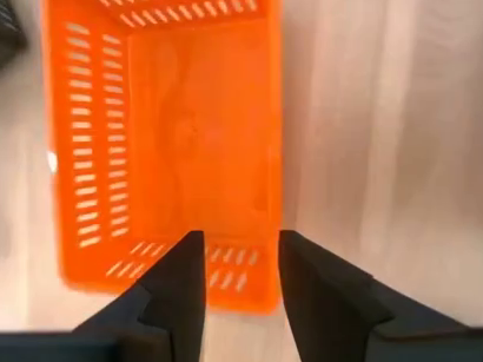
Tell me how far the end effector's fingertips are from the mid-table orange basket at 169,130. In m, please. about 0.126 m
